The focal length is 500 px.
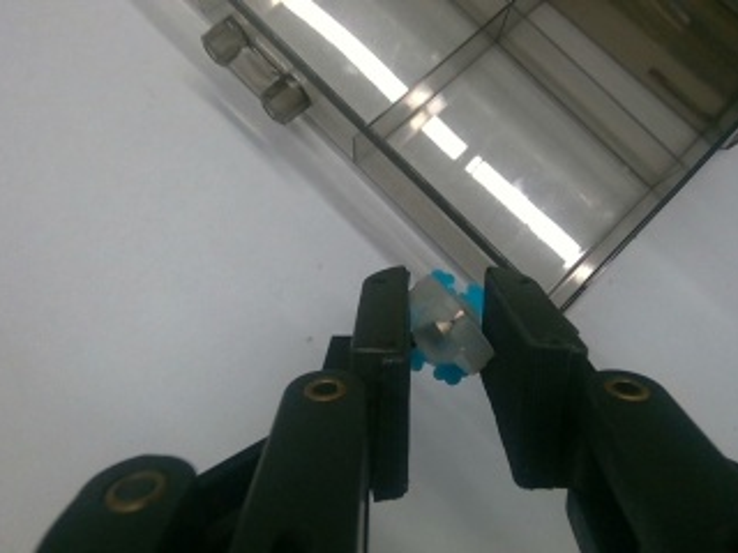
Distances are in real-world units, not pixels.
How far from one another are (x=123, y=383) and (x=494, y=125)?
0.451ft

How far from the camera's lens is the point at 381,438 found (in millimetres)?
72

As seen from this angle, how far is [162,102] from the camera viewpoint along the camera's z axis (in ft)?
0.52

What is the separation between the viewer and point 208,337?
145mm

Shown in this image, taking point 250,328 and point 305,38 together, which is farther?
point 305,38

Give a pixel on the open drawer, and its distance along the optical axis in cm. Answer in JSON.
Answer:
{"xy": [501, 139], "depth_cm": 16.4}

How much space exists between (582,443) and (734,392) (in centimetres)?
12.1

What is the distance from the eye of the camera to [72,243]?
0.15 m

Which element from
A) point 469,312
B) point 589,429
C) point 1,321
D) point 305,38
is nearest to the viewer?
point 589,429

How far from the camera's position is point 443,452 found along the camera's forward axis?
143 millimetres

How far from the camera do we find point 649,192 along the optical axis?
16.3 cm

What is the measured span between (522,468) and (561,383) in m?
0.01

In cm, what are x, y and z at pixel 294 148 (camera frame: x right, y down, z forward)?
(-2.3, -4.0, 15.9)

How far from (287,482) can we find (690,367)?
149mm

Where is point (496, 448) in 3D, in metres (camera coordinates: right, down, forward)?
(0.037, 0.050, 0.144)

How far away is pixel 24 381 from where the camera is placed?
0.457ft

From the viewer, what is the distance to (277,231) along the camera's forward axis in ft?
0.50

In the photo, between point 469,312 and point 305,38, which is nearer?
point 469,312
